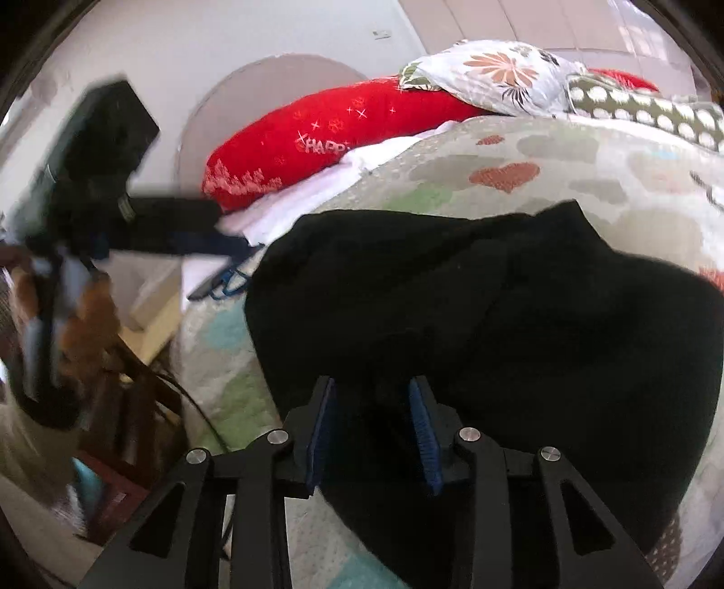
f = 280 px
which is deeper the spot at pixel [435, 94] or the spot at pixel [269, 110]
The spot at pixel [269, 110]

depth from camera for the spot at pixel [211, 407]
Roughly 8.3 in

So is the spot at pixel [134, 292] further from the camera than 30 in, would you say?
Yes

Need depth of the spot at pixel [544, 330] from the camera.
Roughly 4.5 in

